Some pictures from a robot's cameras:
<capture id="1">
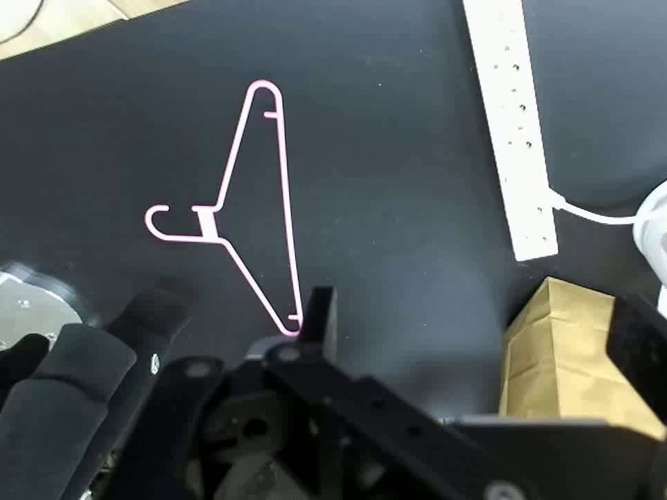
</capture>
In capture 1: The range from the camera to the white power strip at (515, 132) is 535 mm.
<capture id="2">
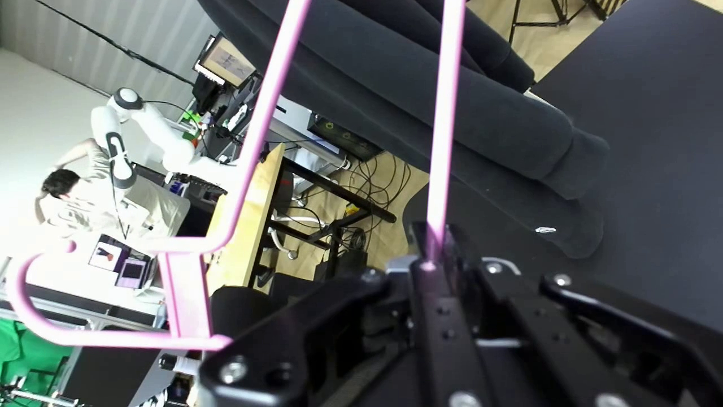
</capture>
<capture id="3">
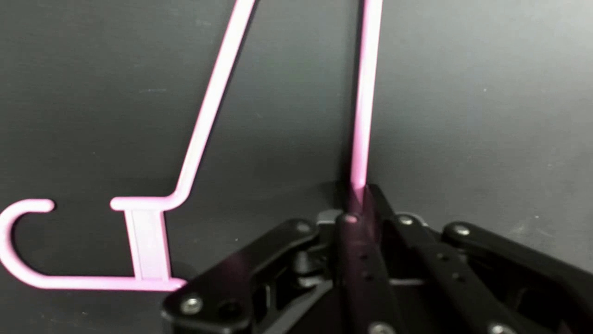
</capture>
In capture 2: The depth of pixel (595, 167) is 460 mm.
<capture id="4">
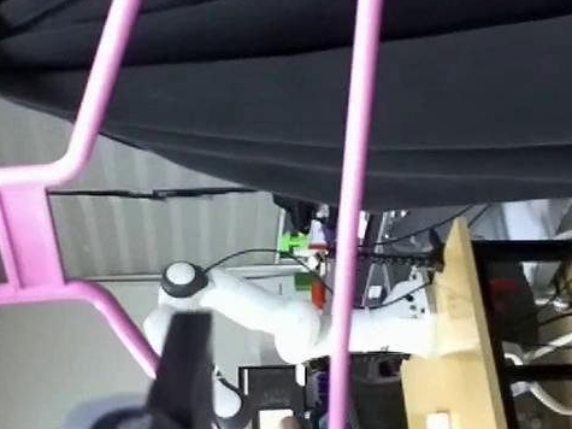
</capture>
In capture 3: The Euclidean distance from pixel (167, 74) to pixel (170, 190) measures 59 mm.
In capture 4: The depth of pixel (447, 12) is 446 mm.
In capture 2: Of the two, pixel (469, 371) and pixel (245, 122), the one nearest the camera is pixel (469, 371).
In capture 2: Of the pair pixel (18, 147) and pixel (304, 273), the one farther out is pixel (18, 147).
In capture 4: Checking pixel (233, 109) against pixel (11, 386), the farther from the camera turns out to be pixel (11, 386).
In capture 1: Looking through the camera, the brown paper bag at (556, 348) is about 563 mm away.
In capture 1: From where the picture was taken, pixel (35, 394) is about 484 mm away.
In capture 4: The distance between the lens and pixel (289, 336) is 2352 mm.
